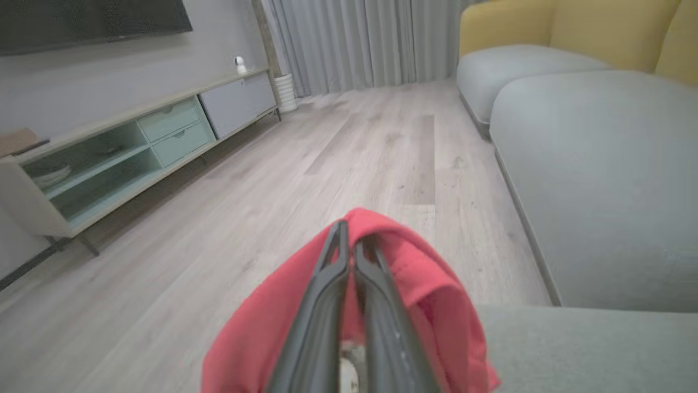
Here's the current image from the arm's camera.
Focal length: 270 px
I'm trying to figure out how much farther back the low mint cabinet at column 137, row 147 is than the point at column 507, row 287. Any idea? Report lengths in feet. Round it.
2 feet

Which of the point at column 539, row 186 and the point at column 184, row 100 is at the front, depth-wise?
the point at column 539, row 186

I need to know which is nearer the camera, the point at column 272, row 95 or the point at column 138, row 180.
the point at column 138, row 180

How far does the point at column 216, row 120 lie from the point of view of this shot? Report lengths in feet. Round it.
6 feet

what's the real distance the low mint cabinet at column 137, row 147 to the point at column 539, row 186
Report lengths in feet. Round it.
6 feet

